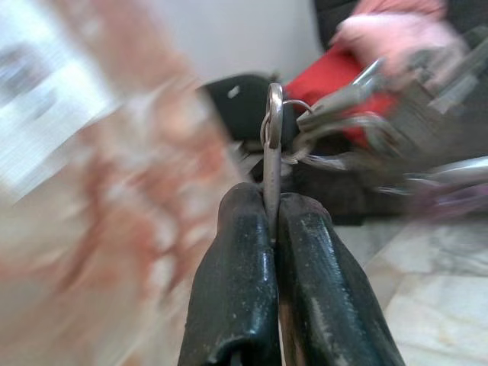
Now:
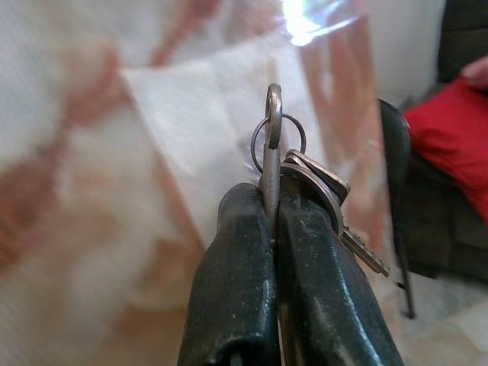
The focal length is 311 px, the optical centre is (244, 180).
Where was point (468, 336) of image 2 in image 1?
[392, 265]
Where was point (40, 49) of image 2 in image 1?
out of view
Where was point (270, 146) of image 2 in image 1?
on the gripper
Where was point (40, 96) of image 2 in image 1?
out of view
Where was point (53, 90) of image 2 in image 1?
out of view
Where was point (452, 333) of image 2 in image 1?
[380, 266]
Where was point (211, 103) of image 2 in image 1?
out of view
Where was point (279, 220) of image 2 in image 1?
on the gripper
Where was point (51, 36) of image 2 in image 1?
out of view
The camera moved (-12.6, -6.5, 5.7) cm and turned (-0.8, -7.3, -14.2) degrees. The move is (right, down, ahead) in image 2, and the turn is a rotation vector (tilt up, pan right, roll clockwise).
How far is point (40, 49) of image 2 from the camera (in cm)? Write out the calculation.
Same point in image 1: out of view, so can't triangulate
Depth by eye ~ 7.3 cm
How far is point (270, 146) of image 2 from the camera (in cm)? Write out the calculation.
Same point in image 1: it moves with the camera, so can't triangulate
Depth by eye ~ 9.8 cm
